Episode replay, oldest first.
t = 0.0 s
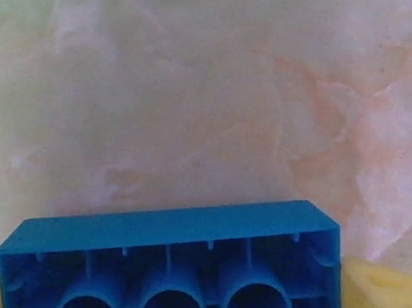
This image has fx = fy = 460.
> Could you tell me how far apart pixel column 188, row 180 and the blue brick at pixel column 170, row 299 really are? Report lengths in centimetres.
2.8 cm
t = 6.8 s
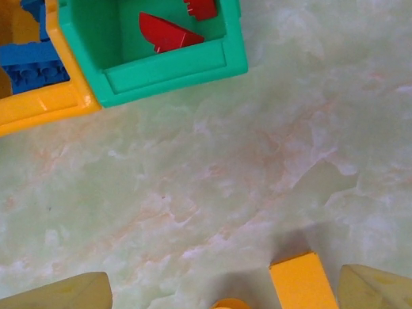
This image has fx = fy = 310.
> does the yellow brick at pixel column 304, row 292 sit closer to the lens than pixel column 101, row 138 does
yes
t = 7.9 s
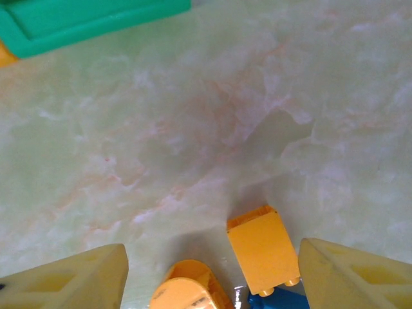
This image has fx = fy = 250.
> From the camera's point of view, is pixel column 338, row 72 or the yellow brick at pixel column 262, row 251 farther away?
pixel column 338, row 72
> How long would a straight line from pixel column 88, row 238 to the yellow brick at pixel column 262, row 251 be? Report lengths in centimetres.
12.4 cm
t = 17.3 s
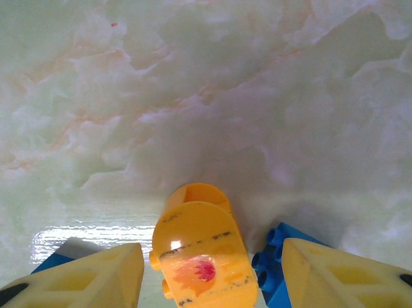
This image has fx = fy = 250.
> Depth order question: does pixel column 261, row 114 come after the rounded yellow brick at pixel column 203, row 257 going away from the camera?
yes
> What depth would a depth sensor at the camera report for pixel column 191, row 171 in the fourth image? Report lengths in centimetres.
13.6 cm
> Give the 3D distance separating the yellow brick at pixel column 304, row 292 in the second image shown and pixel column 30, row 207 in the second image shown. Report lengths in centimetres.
24.0 cm
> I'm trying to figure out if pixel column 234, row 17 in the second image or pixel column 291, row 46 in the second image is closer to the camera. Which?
pixel column 234, row 17 in the second image
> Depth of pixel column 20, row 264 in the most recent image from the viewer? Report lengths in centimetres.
14.2 cm
